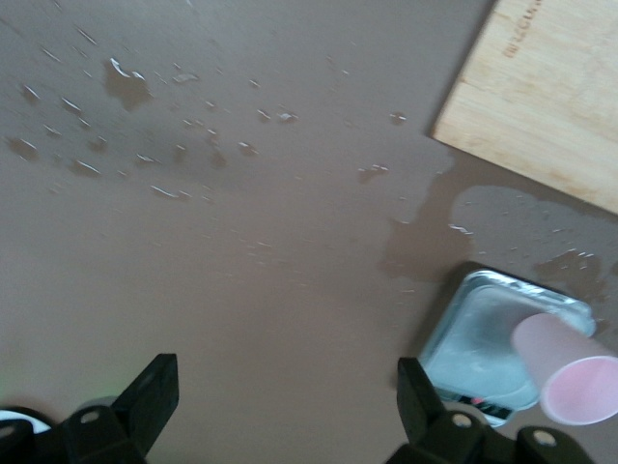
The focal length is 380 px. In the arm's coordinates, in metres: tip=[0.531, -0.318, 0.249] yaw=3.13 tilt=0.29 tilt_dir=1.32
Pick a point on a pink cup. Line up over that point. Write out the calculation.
Pink cup: at (591, 400)
Where the gripper would land: (318, 207)
Error right in the picture ≈ 0.248 m
Error up in the picture ≈ -0.144 m
Picture right, in the arm's axes = (cos(yaw), sin(yaw)) = (cos(3.13), sin(3.13)) = (-1.000, 0.012)
Picture up, in the arm's axes = (-sin(yaw), cos(yaw)) = (-0.012, -1.000)
Move = error right × picture right + error up × picture up = 0.248 × (-1.000, 0.012) + (-0.144) × (-0.012, -1.000) = (-0.246, 0.147) m
Goal = tip + move = (0.531, -0.318) + (-0.246, 0.147) = (0.285, -0.171) m
Length of the move = √((-0.246)² + 0.147²) = 0.287 m
Lined up to begin with (within 0.02 m)? 0.287 ≥ 0.02, so no
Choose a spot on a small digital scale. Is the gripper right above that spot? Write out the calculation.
Small digital scale: at (473, 366)
Where the gripper would land: (318, 207)
Error right in the picture ≈ 0.176 m
Error up in the picture ≈ -0.178 m
Picture right, in the arm's axes = (cos(yaw), sin(yaw)) = (cos(3.13), sin(3.13)) = (-1.000, 0.012)
Picture up, in the arm's axes = (-sin(yaw), cos(yaw)) = (-0.012, -1.000)
Move = error right × picture right + error up × picture up = 0.176 × (-1.000, 0.012) + (-0.178) × (-0.012, -1.000) = (-0.174, 0.180) m
Goal = tip + move = (0.531, -0.318) + (-0.174, 0.180) = (0.357, -0.138) m
Length of the move = √((-0.174)² + 0.180²) = 0.250 m
Lined up (within 0.02 m)? 0.250 ≥ 0.02, so no
